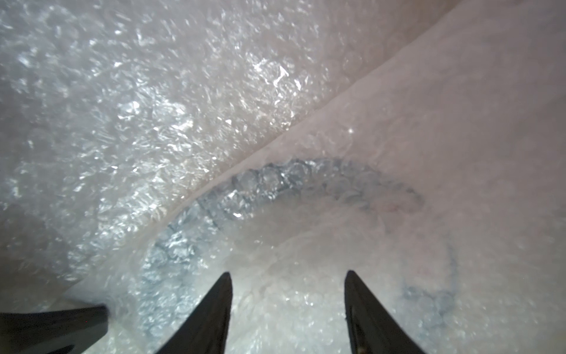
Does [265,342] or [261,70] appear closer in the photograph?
[261,70]

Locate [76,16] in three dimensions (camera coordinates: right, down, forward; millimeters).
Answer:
(-107, -75, 101)

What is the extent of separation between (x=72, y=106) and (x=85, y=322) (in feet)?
0.39

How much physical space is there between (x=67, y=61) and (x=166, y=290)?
0.14 m

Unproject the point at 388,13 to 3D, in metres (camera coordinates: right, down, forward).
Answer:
(0.062, -0.088, 0.116)

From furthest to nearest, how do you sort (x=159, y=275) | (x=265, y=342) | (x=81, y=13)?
(x=265, y=342) > (x=159, y=275) > (x=81, y=13)

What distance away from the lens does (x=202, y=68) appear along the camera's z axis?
10.8 cm

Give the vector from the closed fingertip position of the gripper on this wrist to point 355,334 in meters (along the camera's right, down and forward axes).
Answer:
(0.028, 0.010, -0.015)

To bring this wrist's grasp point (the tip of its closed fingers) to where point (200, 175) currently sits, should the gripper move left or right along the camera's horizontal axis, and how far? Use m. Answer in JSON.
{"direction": "left", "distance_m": 0.050}

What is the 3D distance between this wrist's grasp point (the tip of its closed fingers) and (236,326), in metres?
0.09

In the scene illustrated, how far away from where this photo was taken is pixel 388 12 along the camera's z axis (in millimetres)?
116

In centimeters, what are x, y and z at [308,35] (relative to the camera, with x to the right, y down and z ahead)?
(1.4, -7.3, 11.1)

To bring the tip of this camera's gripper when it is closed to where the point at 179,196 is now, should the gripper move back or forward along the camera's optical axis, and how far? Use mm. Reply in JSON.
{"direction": "forward", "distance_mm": 25}

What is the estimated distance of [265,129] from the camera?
11.7 centimetres

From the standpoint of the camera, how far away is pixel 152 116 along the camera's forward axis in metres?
0.11

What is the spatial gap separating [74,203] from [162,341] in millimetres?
105

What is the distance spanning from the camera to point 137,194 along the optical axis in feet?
0.39

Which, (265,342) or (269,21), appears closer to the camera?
(269,21)

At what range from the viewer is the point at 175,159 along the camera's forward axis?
11.6cm

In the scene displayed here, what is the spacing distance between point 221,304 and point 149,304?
0.288 ft

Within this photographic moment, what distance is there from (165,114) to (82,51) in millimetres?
49

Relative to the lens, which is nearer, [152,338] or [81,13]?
[81,13]

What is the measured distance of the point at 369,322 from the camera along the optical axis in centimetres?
6.5

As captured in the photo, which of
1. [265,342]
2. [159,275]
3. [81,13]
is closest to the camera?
[81,13]

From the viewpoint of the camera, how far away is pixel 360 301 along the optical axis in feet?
0.24

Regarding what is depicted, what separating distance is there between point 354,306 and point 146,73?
144 mm

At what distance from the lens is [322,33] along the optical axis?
112 millimetres
